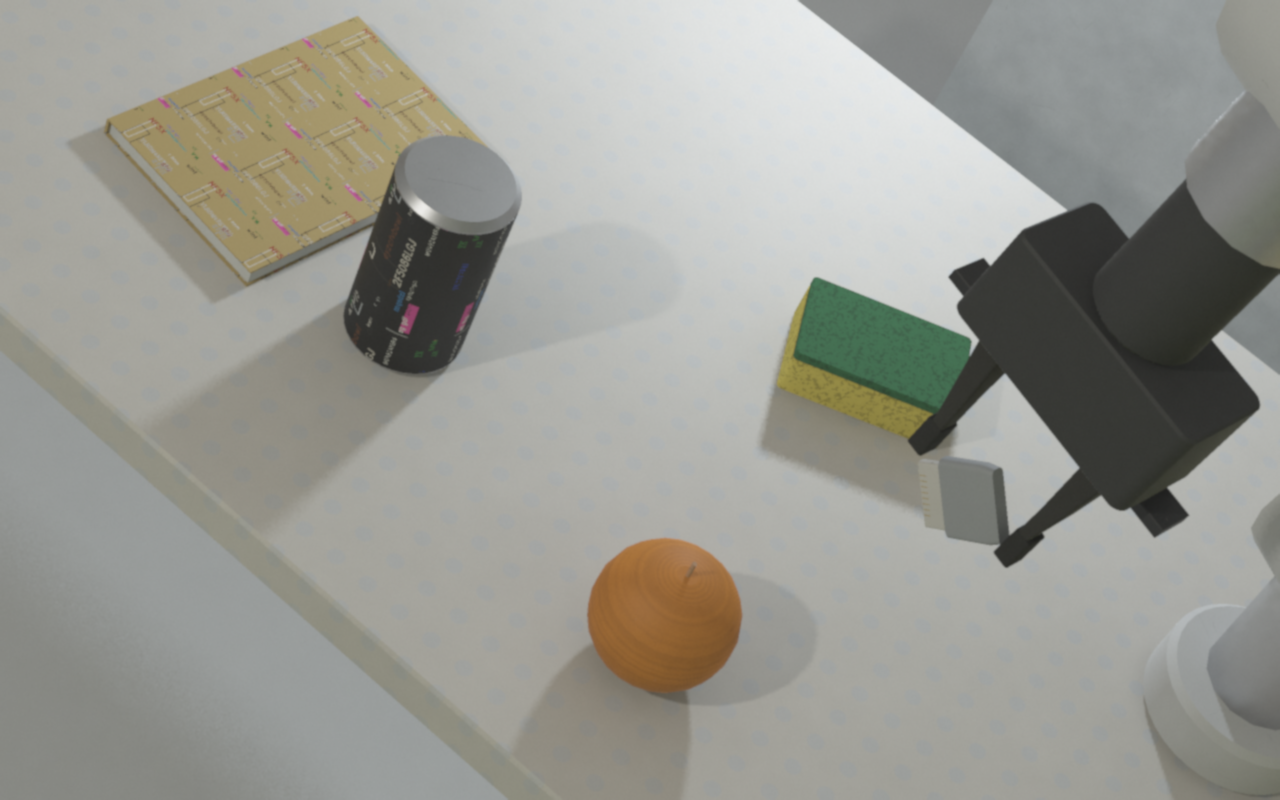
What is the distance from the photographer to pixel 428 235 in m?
1.263

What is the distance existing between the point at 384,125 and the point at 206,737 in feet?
2.653

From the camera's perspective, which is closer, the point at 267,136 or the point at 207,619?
the point at 267,136

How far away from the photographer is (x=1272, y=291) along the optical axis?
2585 millimetres

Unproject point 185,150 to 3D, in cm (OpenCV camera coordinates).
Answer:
(-24.6, -13.5, 138.0)

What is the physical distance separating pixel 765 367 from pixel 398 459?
0.236 m

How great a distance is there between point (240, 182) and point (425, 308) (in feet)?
0.489

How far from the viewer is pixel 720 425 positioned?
139.6cm

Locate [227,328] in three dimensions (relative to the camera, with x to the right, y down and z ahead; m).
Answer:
(-0.215, -0.037, 1.328)

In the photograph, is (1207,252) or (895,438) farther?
(895,438)

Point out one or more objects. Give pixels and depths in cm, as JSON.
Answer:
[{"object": "plug", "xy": [964, 499], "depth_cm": 104.5}, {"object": "sponge", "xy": [869, 358], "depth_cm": 141.7}]

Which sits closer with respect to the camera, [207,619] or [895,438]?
[895,438]

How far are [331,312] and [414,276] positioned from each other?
8.9 centimetres

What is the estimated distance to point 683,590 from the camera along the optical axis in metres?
1.226

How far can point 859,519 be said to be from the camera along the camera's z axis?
1.386 metres

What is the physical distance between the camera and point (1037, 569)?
1.404 meters

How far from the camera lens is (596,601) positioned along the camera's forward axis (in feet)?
4.073

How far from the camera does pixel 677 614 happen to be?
4.007 feet
